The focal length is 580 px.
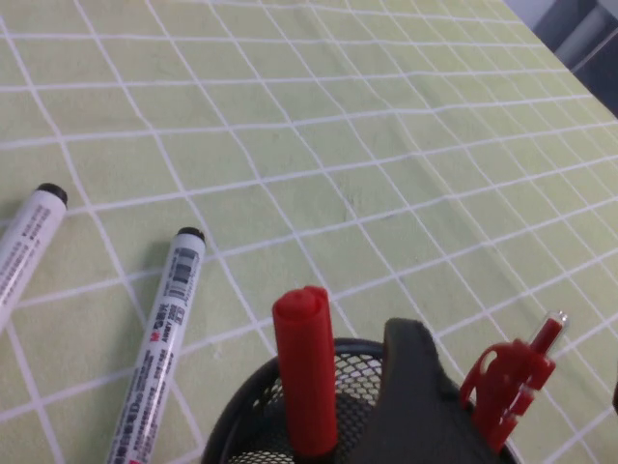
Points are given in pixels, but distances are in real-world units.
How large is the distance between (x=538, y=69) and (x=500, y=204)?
0.264 m

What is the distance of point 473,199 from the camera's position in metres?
0.410

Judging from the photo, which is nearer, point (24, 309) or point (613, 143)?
point (24, 309)

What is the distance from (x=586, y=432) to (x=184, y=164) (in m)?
0.260

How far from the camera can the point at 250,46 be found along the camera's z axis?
40.5 cm

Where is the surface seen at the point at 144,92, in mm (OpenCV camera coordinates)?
(-89, -83, 332)

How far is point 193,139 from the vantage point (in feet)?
1.067

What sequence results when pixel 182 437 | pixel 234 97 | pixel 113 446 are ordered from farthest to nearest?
pixel 234 97 > pixel 182 437 > pixel 113 446

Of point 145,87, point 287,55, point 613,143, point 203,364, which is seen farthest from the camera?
point 613,143

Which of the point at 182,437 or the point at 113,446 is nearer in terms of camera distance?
the point at 113,446

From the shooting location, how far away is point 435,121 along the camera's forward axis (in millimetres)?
453

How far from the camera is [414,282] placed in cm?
33.2

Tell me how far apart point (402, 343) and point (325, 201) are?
0.809ft

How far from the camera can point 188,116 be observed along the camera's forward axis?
33.5 cm

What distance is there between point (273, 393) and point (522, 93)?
49.3 centimetres

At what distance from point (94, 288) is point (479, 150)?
12.57 inches

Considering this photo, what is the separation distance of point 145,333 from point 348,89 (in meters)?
0.262

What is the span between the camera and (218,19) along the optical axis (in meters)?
0.409

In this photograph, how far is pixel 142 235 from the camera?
271mm

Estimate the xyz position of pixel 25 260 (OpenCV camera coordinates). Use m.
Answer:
(-0.106, 0.008, 0.225)

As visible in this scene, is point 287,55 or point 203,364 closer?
point 203,364

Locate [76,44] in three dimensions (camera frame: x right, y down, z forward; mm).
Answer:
(-127, -110, 331)

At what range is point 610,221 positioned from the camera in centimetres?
47.6
